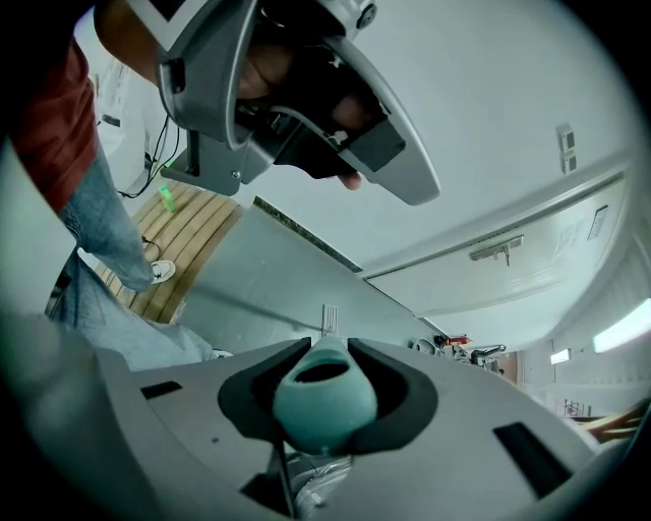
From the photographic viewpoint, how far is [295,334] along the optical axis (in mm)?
868

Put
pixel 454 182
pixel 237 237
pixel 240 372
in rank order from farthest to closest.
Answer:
pixel 237 237 → pixel 454 182 → pixel 240 372

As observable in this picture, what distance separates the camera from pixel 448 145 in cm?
51.7

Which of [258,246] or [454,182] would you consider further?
[258,246]

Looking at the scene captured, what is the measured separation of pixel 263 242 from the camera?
0.973 meters

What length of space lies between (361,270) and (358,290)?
0.576 feet

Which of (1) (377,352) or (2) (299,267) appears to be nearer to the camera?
(1) (377,352)

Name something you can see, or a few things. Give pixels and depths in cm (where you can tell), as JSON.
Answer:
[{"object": "handle", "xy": [323, 398]}, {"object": "wooden pallet", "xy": [193, 229], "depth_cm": 78.6}]

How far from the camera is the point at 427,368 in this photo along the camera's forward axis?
0.152 feet

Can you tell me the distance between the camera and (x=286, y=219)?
105.5cm

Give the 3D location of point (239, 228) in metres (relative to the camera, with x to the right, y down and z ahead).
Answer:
(-0.570, -0.215, 0.924)

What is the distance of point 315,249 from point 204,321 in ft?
2.793

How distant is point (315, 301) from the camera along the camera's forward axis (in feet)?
3.322

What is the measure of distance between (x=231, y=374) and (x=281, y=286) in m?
0.932

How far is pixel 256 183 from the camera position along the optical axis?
876mm

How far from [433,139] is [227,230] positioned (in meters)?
1.266

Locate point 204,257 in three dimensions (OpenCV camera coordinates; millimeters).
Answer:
(-715, -19, 772)

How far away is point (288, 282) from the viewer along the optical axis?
3.164 feet
